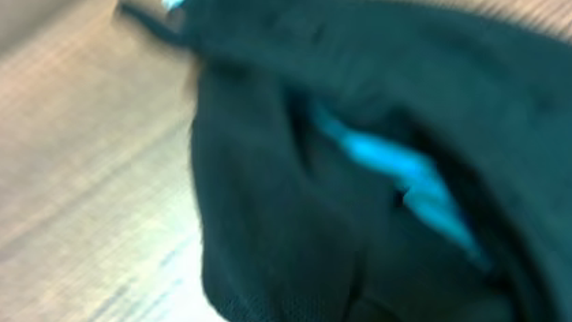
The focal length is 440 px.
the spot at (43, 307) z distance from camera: 34.8 centimetres
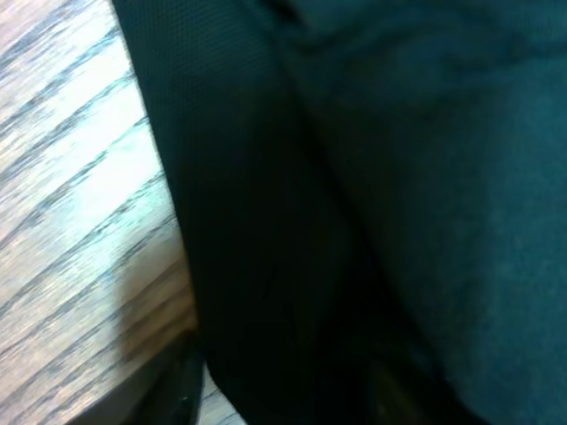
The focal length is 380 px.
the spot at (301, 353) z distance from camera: 9.0 centimetres
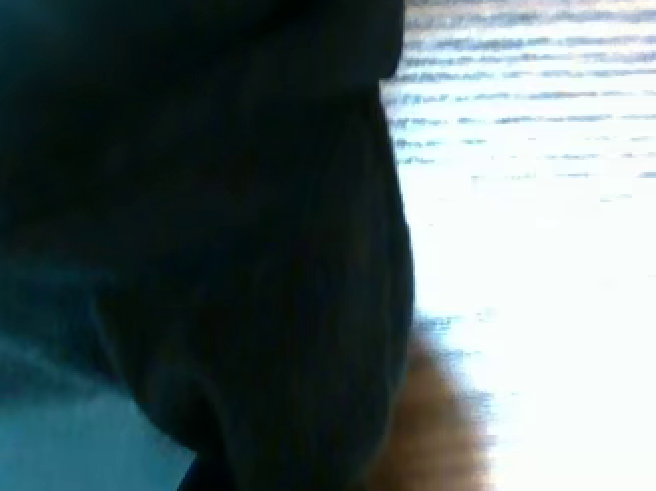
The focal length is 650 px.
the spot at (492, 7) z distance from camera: 8.5 centimetres
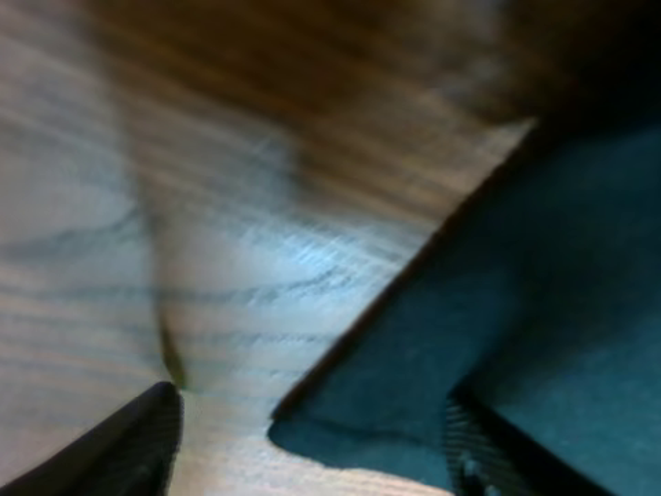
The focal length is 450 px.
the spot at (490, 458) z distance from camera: 7.2 centimetres
